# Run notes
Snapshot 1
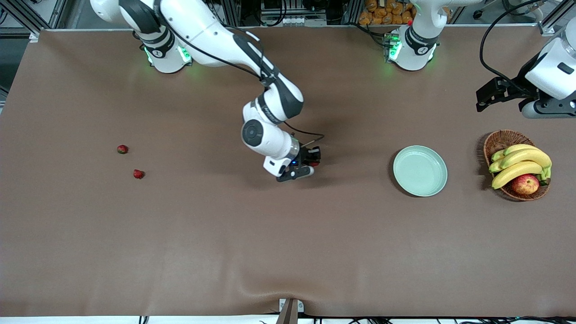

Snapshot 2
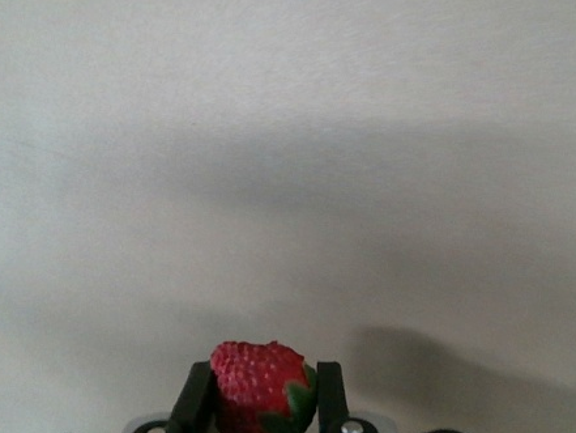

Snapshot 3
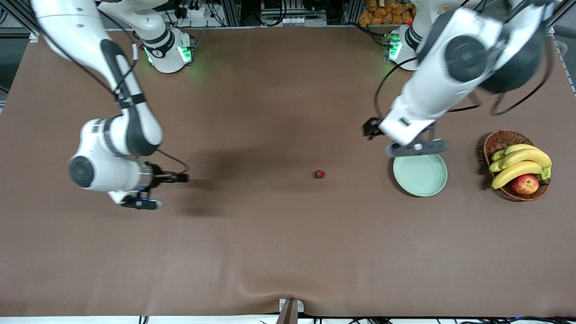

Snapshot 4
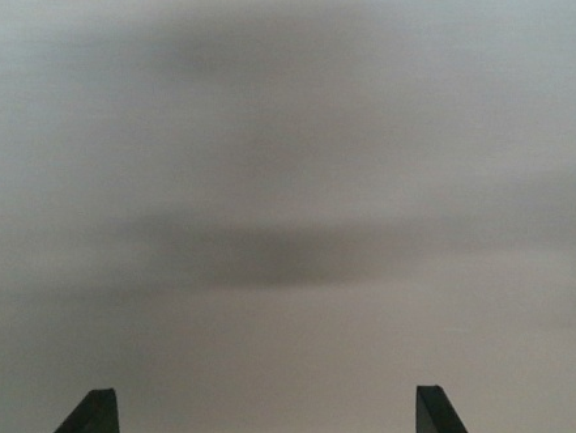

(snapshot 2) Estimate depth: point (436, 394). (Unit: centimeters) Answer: Roughly 18.2 centimetres.
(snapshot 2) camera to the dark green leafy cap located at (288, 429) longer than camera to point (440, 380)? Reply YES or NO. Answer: NO.
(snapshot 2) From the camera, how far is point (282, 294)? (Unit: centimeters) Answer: It's 21.2 centimetres away.
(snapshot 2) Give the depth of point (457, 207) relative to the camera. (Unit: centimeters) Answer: The camera is 16.9 centimetres from point (457, 207).
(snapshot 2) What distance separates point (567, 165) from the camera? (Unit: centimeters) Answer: I'd say 15.0 centimetres.
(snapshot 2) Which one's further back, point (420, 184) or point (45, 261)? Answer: It would be point (45, 261).
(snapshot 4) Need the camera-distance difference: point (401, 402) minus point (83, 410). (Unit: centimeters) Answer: By about 16.7 centimetres.
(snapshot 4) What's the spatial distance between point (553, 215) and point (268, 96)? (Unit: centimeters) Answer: That's roughly 14.8 centimetres.
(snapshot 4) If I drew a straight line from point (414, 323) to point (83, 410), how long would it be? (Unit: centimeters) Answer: Approximately 18.9 centimetres.
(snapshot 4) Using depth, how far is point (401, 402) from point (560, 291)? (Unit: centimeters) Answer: That's roughly 11.3 centimetres.
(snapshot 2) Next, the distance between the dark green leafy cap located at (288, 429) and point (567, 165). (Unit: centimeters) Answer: Looks like 11.3 centimetres.
